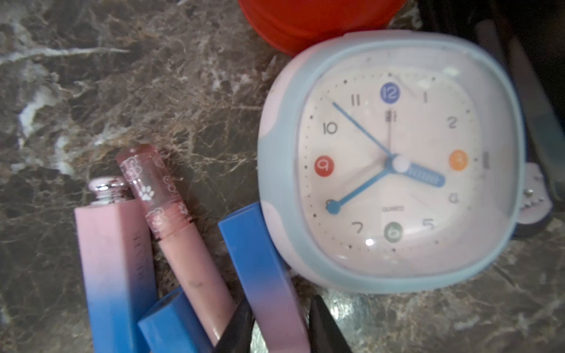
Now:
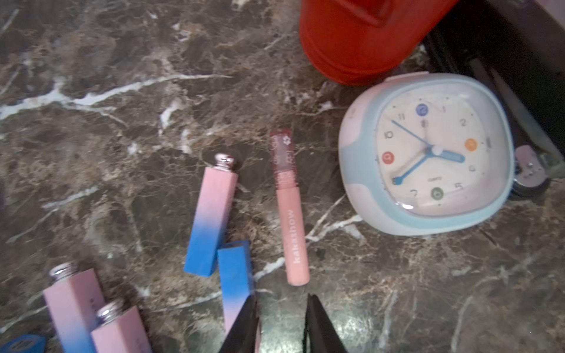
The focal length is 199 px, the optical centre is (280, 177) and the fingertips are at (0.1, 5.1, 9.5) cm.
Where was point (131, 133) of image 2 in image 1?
out of view
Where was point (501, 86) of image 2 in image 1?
[521, 70]
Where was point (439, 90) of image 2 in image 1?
[422, 61]
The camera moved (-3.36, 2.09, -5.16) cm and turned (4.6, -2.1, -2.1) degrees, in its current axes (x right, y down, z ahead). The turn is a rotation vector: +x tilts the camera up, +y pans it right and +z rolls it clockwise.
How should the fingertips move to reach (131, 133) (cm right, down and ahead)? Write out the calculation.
Match in image 1: out of view, so can't triangulate
Depth ≈ 16.2 cm
Right of the camera ≈ -12.2 cm
Down from the camera ≈ -3.3 cm
From the fingertips = (right, down, depth) - fingertips = (-12.2, -3.3, 16.2) - (0.1, 5.1, 9.5) = (-12.3, -8.4, 6.7) cm
Would the fingertips close on that exact spot? no
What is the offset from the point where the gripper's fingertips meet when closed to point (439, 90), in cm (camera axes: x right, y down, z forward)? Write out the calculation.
Match in image 1: (422, 61)
Lens distortion: small
With the camera's turn undone = (422, 61) rotated by (-4.6, 2.1, 2.1) degrees = (431, 84)
Parallax in x = 431 - 439 = -8 px, too small to triangulate
Depth ≈ 12.5 cm
Right of the camera ≈ 10.1 cm
Down from the camera ≈ -5.1 cm
From the fingertips = (right, down, depth) - fingertips = (10.1, -5.1, 12.5) - (0.1, 5.1, 9.5) = (10.0, -10.2, 3.0) cm
Would the fingertips close on that exact spot? no
